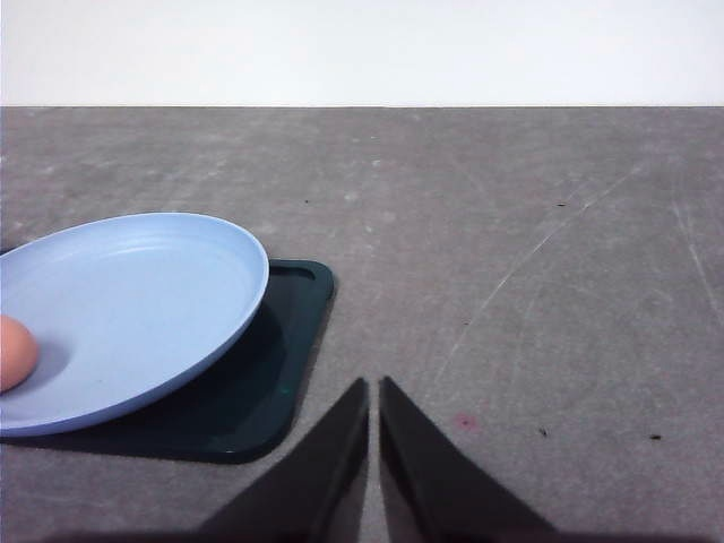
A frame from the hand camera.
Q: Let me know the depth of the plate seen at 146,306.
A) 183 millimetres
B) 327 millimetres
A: B
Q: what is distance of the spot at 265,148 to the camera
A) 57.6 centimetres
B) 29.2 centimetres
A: A
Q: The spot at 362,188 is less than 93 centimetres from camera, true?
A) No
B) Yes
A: B
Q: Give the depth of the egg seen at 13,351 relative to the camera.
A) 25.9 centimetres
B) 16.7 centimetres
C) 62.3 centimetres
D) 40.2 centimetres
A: A
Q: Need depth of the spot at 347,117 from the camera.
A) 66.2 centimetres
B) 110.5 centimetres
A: A
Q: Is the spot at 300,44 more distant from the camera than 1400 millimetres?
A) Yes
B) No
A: B
